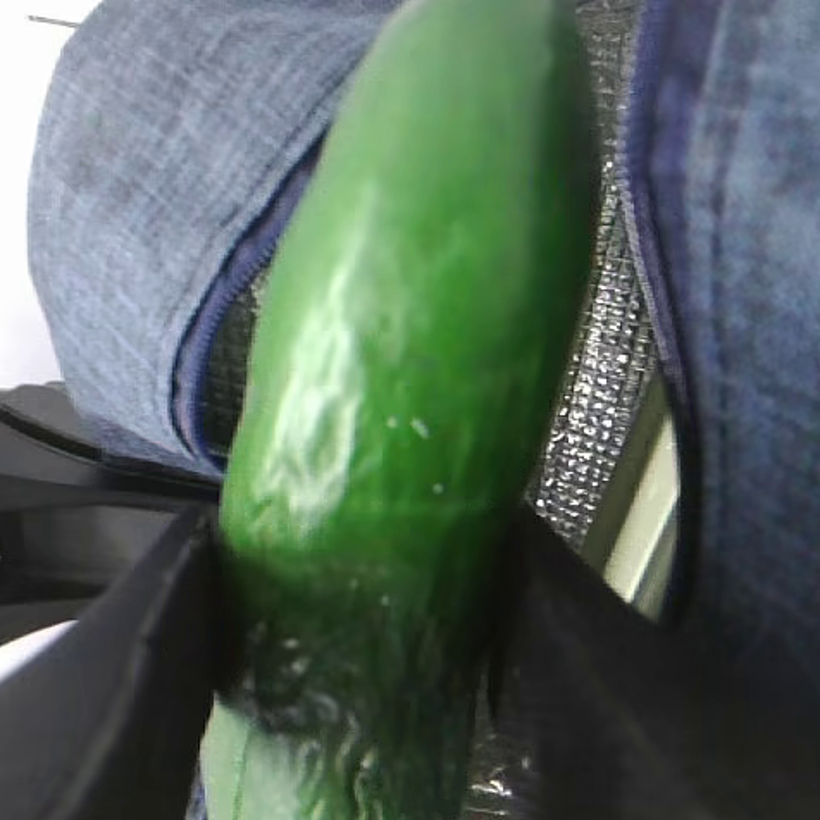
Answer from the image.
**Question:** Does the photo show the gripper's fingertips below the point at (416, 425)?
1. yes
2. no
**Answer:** 1. yes

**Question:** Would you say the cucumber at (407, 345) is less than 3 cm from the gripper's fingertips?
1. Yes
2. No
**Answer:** 2. No

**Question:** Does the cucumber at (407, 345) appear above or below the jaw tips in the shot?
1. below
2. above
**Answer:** 2. above

